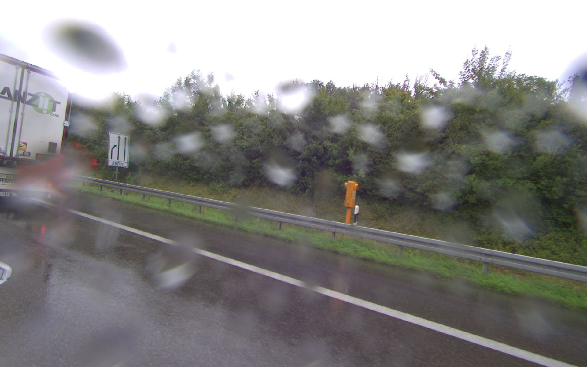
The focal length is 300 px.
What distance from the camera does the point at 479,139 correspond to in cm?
1127

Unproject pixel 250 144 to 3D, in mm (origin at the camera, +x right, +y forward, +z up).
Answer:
(-2372, 16155, 2444)

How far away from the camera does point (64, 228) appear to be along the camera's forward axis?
952 centimetres

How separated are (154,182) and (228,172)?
5.95 m

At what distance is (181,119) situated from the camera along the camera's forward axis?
19.9 m

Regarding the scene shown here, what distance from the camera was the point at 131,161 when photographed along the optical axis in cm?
1951

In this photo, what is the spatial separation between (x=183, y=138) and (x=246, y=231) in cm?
1077

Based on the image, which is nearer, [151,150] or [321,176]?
[321,176]

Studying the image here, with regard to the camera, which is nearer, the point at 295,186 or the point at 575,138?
the point at 575,138

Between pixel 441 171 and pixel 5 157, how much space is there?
13644 millimetres

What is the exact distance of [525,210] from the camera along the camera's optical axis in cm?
1030

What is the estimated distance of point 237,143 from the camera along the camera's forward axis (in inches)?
641

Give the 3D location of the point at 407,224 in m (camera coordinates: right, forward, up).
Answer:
(4.43, 11.80, -1.22)

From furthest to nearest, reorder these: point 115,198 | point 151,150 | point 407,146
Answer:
1. point 151,150
2. point 115,198
3. point 407,146

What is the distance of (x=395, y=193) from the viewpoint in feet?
40.2

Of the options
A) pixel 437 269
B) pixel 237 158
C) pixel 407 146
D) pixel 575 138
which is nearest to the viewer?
pixel 437 269

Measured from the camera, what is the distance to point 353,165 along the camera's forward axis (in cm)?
1440

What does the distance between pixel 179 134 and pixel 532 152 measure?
17.4 m

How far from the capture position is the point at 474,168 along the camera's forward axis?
1081 cm

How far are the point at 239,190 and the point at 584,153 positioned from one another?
14.1m

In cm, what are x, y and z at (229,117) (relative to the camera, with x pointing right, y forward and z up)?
(-389, 1783, 423)

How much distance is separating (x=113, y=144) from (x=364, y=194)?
1563cm

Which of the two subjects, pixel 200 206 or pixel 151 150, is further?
pixel 151 150
